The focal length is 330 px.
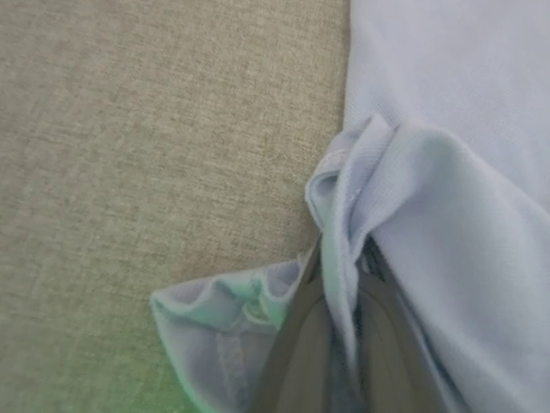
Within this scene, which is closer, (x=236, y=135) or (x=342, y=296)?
(x=342, y=296)

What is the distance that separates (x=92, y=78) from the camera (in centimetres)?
11.1

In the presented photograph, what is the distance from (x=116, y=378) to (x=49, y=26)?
0.110 meters

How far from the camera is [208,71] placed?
0.373 feet

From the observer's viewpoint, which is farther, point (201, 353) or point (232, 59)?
point (232, 59)

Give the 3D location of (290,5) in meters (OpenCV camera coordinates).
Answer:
(0.006, -0.077, 0.126)

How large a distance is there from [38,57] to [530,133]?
0.570 feet

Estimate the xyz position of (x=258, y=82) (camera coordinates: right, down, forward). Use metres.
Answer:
(-0.005, -0.042, 0.114)

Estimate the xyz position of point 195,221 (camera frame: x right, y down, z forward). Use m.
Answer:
(-0.022, 0.004, 0.099)

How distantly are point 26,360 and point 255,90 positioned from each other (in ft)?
0.316

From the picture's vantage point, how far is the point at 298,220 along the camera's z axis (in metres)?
0.100

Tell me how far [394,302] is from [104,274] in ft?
0.243

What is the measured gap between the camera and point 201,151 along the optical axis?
0.105 metres

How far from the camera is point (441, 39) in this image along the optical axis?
123 millimetres

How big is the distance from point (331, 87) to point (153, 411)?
0.357 feet

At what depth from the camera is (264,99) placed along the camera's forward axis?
0.366ft

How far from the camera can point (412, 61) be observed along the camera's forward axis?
4.65 inches

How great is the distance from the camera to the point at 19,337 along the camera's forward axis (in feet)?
0.292

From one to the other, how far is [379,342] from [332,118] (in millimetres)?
75

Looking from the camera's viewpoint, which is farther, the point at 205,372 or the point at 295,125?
the point at 295,125

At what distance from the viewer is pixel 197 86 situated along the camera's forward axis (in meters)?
0.112
